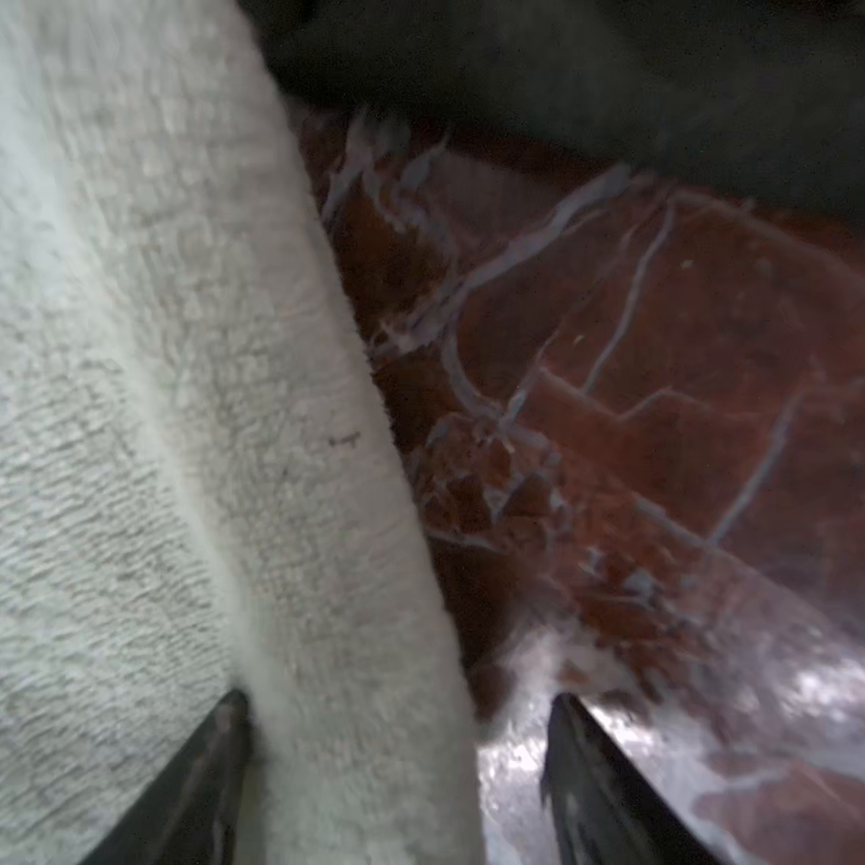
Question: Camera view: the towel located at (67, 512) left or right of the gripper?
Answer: left

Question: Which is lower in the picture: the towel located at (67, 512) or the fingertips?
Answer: the fingertips

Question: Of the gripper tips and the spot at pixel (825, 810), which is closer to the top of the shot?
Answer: the gripper tips

